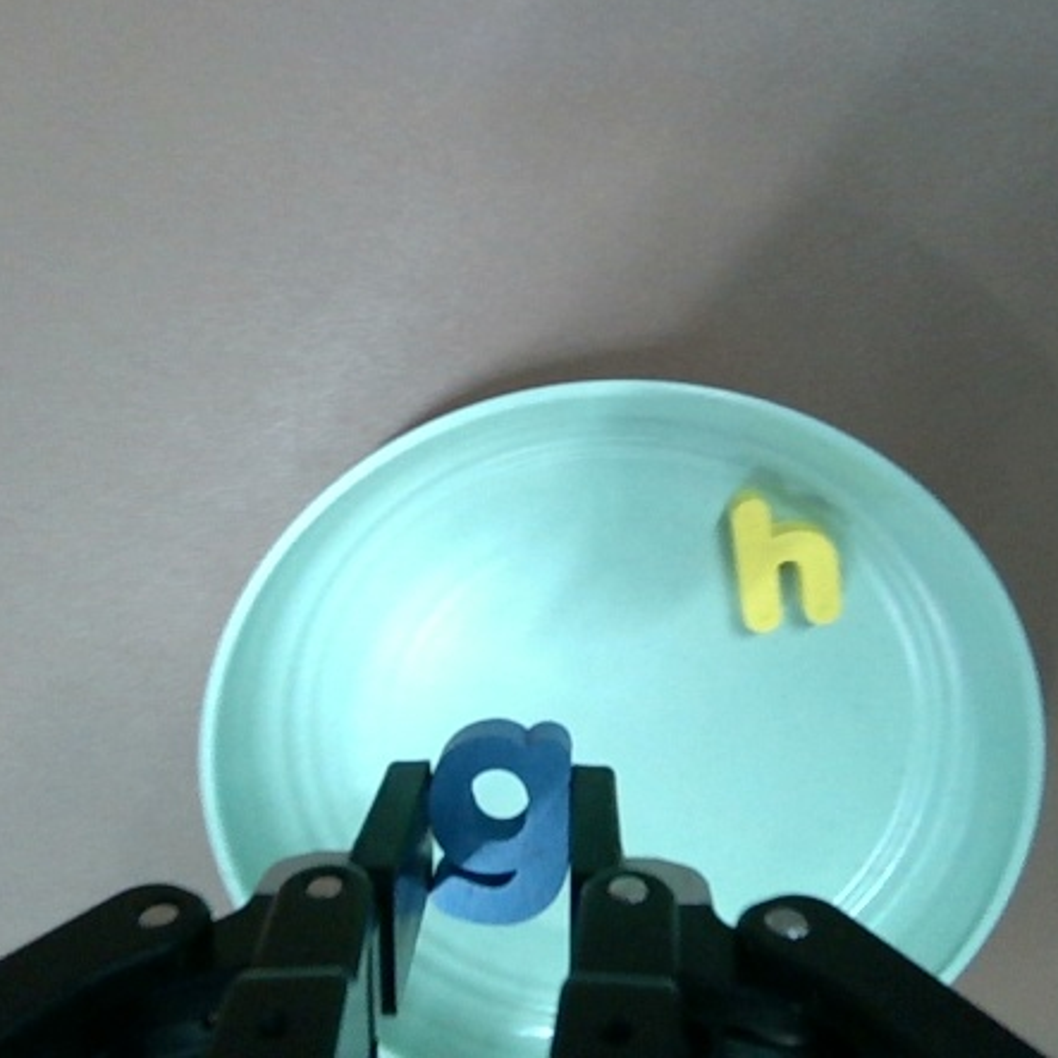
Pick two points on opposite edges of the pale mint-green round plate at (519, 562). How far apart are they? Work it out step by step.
True span ≈ 18.5 cm
Edge pixels: (231, 616), (1041, 706)
Apparent span = √((1041 − 231)² + (706 − 616)²) = 815 px
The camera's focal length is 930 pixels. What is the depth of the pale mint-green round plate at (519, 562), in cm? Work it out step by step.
Depth = focal length × true span ÷ apparent span = 930 × 18.5 ÷ 815 = 21.1 cm
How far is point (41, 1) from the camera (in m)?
0.203
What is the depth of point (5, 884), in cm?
26.3
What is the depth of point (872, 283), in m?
0.214
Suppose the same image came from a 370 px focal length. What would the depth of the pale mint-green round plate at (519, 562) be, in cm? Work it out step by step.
Depth = focal length × true span ÷ apparent span = 370 × 18.5 ÷ 815 = 8.4 cm
